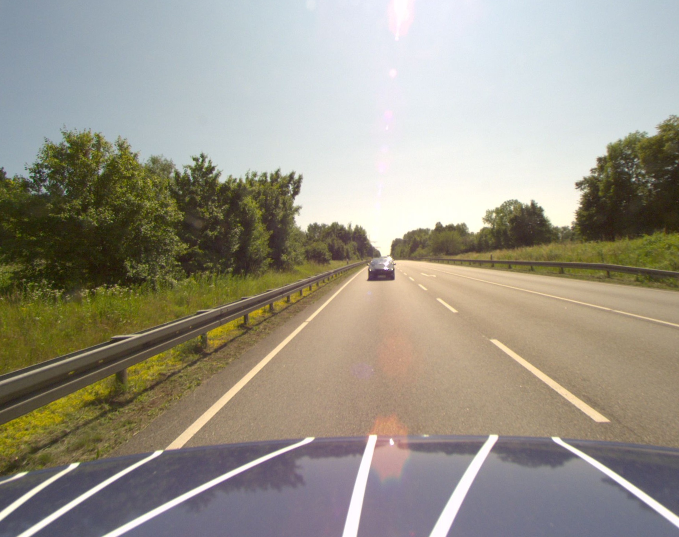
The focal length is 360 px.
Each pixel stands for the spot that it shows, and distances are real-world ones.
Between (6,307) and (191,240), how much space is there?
7.58 meters

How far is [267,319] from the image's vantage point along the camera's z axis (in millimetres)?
9614

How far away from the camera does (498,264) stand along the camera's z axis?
111ft

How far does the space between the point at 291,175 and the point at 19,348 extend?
2144 centimetres

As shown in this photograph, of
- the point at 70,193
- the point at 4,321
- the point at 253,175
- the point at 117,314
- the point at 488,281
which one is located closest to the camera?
the point at 4,321

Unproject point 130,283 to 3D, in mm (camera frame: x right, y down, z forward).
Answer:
(-5889, 395, 10861)

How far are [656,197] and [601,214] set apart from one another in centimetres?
727

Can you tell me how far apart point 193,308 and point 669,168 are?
36.1 metres

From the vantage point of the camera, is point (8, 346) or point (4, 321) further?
point (4, 321)

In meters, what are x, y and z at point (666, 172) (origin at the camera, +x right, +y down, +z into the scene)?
(27.21, -7.99, 26.86)

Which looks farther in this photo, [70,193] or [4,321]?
[70,193]

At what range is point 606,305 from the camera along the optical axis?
30.6ft

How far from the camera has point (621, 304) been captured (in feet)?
30.0

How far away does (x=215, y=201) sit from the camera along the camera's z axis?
16.6 m

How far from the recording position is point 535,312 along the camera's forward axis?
8.78m

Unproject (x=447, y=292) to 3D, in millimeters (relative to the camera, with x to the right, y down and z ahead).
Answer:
(4435, 974, 14168)

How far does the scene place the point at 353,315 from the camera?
9926 millimetres

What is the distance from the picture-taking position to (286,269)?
24.6 m

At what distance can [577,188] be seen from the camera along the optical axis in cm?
3614

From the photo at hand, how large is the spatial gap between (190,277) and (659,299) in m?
15.9

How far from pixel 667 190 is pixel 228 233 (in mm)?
33515

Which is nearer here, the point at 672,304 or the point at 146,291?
the point at 672,304

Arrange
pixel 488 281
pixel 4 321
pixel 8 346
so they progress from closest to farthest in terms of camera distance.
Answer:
pixel 8 346 < pixel 4 321 < pixel 488 281
